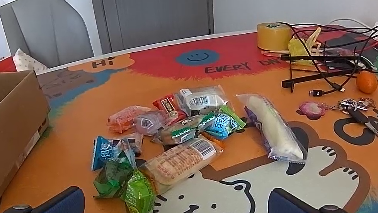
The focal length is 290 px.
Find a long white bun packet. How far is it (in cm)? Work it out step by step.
Location: (275, 131)
Opposite edges: (260, 134), (286, 121)
Apparent size = √((286 - 260)² + (134 - 121)²) = 29 px
Physical size ≈ 3.5 cm
Depth = focal length × physical size / apparent size = 290 × 3.5 / 29 = 35.0 cm
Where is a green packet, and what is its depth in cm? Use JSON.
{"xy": [139, 197], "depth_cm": 27.3}
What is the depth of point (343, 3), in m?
0.79
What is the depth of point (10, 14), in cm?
93.6
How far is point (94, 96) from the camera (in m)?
0.52
